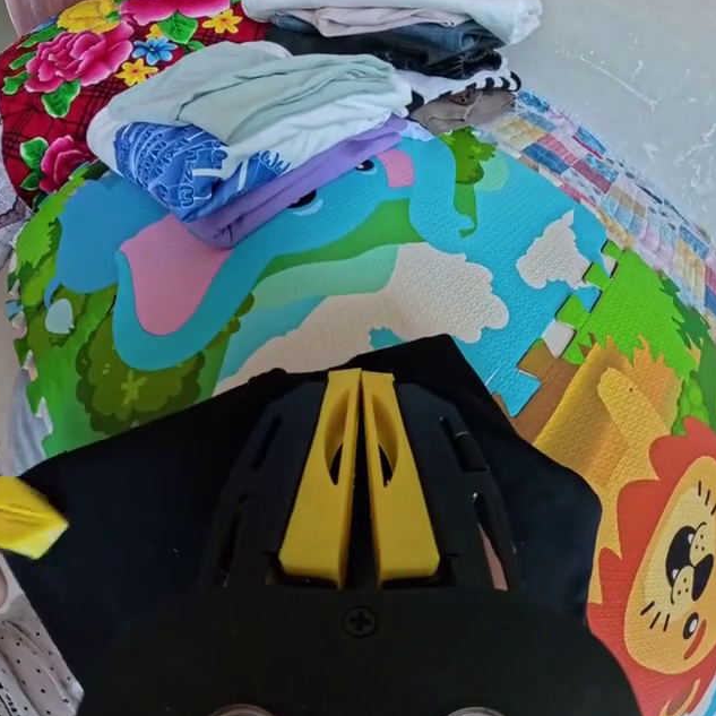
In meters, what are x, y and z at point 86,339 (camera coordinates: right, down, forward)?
(-0.318, -0.026, 0.293)

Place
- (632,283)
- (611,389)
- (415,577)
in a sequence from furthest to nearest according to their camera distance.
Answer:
(632,283)
(611,389)
(415,577)

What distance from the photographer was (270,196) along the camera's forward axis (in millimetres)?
337

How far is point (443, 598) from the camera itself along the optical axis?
0.046m

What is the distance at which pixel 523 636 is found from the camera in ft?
0.124

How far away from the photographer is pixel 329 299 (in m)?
0.316

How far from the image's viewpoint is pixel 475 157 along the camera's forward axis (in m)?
0.432

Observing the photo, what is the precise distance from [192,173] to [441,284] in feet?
0.868

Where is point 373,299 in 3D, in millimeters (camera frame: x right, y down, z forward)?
(16, -59, 317)

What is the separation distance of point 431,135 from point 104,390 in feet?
1.868

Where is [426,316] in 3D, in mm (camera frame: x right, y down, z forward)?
(68, -42, 311)

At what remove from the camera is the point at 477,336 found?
0.302m

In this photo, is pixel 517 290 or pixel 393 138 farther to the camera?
pixel 393 138

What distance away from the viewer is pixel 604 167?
0.494 m

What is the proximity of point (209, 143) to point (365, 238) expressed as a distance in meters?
0.194

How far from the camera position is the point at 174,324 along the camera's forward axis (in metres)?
0.302

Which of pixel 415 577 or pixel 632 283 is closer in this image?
pixel 415 577

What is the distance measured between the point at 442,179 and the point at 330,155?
0.521 ft

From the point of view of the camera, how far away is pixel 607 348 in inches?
11.78

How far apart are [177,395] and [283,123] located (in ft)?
0.917

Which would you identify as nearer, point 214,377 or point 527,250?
point 214,377

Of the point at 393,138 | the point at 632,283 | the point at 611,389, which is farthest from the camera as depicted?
the point at 393,138

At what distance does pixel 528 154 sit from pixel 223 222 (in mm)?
521
